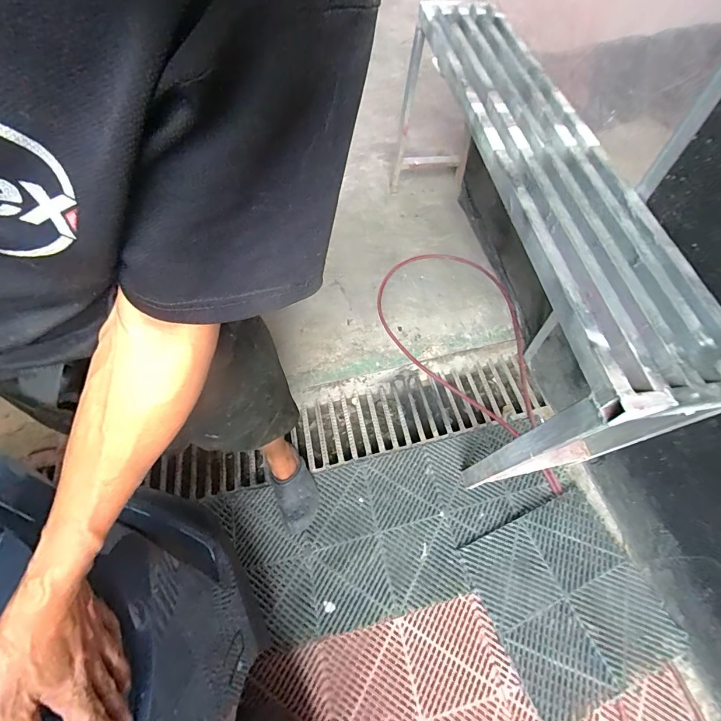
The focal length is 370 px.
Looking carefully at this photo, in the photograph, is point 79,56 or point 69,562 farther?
point 69,562

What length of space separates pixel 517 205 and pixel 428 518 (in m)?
0.853

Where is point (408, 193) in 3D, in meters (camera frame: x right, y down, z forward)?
(0.249, -0.857, 1.853)

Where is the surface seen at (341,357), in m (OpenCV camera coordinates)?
(-0.065, -0.017, 1.351)

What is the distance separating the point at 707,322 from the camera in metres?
0.561

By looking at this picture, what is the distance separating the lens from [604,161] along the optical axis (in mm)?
779

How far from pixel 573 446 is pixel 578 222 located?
1.940ft

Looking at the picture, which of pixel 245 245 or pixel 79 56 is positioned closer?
pixel 79 56

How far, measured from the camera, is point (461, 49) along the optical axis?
1091 mm

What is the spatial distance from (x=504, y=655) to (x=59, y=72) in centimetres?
124.7

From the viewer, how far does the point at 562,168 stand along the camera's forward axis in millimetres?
746

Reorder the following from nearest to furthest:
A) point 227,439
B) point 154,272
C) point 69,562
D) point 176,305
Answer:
point 154,272
point 176,305
point 69,562
point 227,439

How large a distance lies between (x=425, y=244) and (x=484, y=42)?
715 millimetres

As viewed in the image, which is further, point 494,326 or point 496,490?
point 494,326

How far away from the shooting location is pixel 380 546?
1.072m

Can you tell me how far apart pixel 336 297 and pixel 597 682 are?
4.427ft

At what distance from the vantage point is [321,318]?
1453 millimetres

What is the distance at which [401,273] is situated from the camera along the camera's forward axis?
153.5cm

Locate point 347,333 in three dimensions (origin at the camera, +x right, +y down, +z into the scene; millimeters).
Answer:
(-44, -104, 1397)

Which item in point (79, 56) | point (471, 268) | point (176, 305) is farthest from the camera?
point (471, 268)

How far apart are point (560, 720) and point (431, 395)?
842 mm

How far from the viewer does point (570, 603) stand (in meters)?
0.976

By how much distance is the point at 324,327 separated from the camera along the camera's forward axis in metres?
1.426
